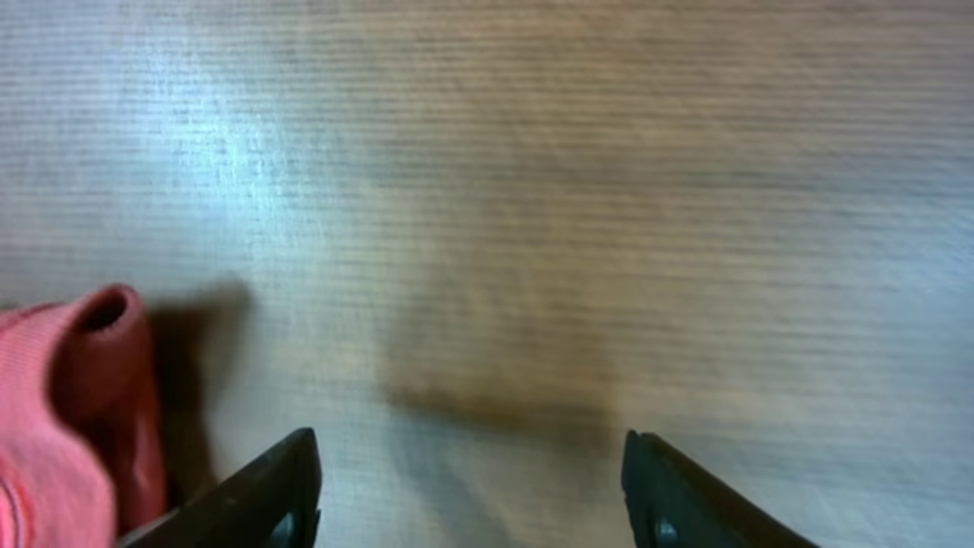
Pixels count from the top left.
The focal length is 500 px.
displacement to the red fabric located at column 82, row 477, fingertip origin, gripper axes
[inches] left: 3 inches, down: 0 inches and forward: 0 inches
